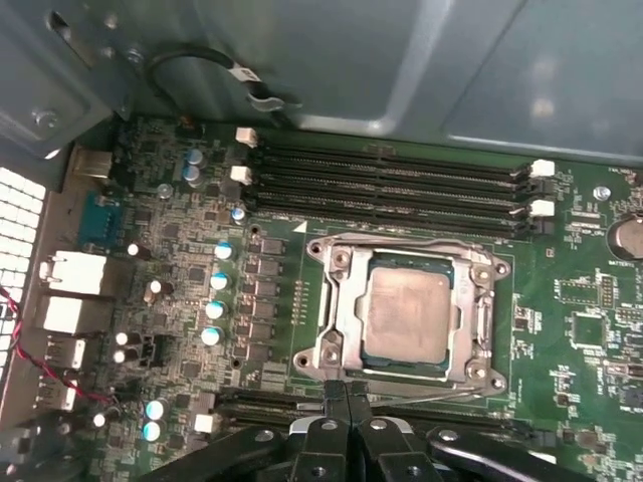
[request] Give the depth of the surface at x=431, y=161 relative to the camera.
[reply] about 20.7 centimeters
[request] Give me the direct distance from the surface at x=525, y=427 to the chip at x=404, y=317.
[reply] about 7.3 centimeters
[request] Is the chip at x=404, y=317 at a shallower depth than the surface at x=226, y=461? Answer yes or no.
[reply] no
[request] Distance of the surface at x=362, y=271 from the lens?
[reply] about 19.3 centimeters
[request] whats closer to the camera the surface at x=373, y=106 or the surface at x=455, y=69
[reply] the surface at x=455, y=69
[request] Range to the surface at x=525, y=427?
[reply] about 17.9 centimeters
